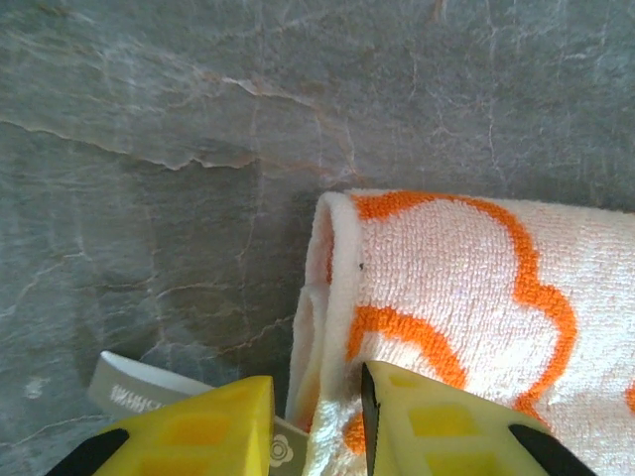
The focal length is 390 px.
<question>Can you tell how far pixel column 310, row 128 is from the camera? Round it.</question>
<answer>11 cm</answer>
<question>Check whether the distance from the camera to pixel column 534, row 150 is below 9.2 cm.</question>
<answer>no</answer>
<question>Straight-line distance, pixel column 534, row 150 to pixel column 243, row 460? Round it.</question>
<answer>12 cm</answer>
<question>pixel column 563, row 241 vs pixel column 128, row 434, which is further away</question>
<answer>pixel column 563, row 241</answer>
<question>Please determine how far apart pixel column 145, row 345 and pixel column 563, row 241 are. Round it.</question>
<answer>12 cm</answer>
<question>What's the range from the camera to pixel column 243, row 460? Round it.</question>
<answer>6 cm</answer>
